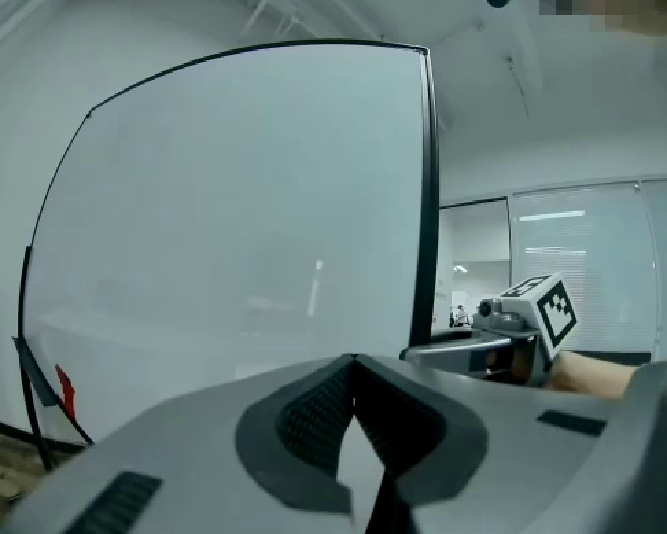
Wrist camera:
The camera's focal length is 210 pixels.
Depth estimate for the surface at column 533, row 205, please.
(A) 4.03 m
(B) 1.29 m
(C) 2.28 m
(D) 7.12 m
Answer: B
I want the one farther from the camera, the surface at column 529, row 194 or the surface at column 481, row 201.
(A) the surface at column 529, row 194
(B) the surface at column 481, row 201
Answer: B
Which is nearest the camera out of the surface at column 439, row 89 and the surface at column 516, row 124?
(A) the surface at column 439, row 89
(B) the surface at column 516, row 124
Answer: B
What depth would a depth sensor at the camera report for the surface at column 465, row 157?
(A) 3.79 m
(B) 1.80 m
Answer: B
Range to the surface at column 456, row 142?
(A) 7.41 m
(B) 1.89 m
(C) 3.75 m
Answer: B
